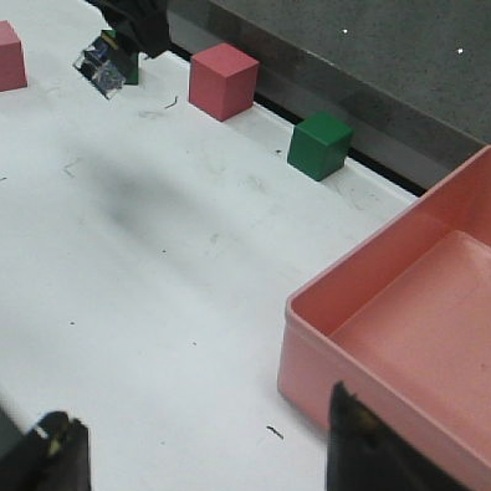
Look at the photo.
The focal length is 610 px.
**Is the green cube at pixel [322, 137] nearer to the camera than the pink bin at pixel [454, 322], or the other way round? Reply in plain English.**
Measured from the camera, the closer of the pink bin at pixel [454, 322] and the green cube at pixel [322, 137] is the pink bin.

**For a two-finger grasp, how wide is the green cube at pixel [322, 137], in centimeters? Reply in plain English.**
In reality, the green cube at pixel [322, 137] is 6.7 cm wide.

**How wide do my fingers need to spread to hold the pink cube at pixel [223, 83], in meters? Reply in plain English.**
The pink cube at pixel [223, 83] is roughly 0.079 m across.

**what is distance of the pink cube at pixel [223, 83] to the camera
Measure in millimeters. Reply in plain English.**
The pink cube at pixel [223, 83] lies at roughly 715 mm from the camera.

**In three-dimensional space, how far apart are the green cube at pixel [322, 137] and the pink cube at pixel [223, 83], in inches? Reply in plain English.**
The Euclidean distance from the green cube at pixel [322, 137] to the pink cube at pixel [223, 83] measures 5.5 in.

